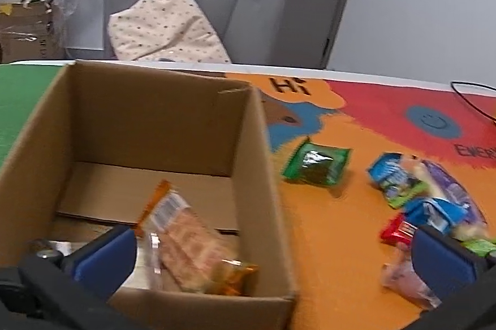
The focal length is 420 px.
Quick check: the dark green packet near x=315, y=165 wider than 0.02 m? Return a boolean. true
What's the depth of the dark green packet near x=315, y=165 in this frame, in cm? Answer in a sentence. The dark green packet near x=315, y=165 lies at roughly 40.1 cm from the camera.
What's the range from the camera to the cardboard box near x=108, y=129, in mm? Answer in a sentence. The cardboard box near x=108, y=129 is at a depth of 337 mm.
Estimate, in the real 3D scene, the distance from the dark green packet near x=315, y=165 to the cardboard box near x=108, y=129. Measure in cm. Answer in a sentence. The dark green packet near x=315, y=165 and the cardboard box near x=108, y=129 sit about 19.3 cm from each other.
